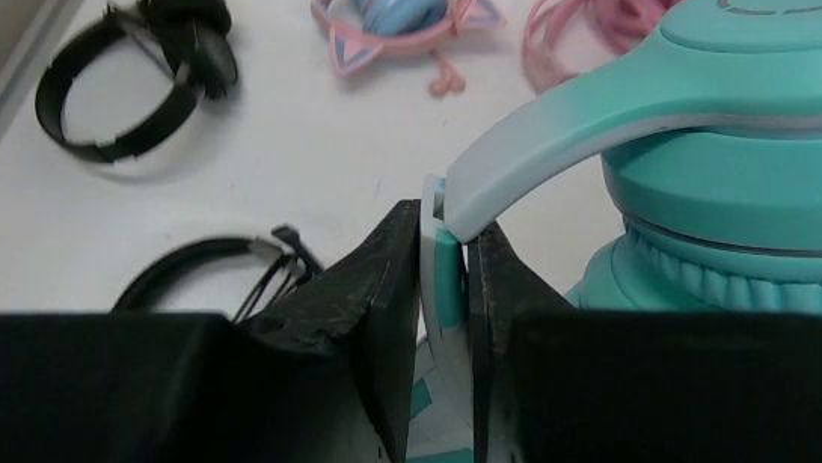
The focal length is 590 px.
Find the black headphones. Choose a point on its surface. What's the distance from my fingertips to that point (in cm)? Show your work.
Where the fingertips would meet: pixel (444, 222), depth ≈ 14.9 cm
Black headphones: pixel (183, 14), depth ≈ 49.0 cm
Forward = object depth - fingertip depth = 49.0 - 14.9 = 34.1 cm
Right of the fingertips ≈ -23.2 cm
Down from the fingertips ≈ -13.5 cm
Total distance = sqrt(forward^2 + right^2 + down^2) = sqrt(34.1^2 + (-23.2)^2 + (-13.5)^2) = 43.4 cm
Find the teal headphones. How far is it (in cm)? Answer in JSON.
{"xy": [772, 131], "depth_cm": 10.4}
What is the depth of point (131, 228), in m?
0.46
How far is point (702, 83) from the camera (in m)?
0.11
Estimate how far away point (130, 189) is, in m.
0.48
